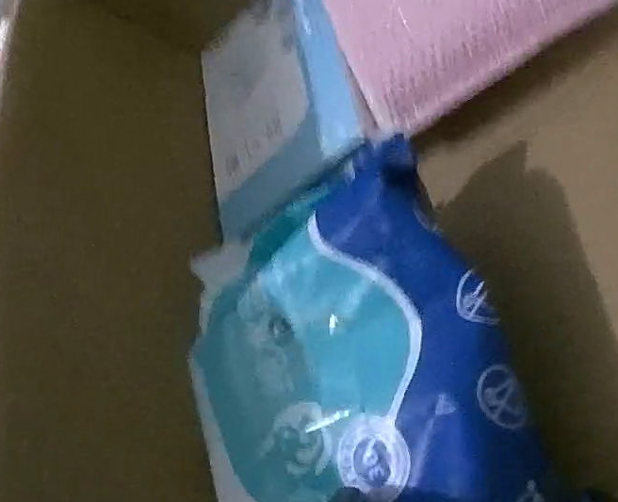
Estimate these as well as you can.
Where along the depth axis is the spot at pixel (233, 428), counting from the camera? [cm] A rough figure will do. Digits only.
17
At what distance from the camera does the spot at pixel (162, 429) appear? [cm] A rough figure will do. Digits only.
18
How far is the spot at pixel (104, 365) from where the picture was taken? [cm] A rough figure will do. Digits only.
18
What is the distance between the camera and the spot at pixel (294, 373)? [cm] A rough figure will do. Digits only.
16
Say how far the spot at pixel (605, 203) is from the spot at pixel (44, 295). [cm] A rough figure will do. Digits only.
14
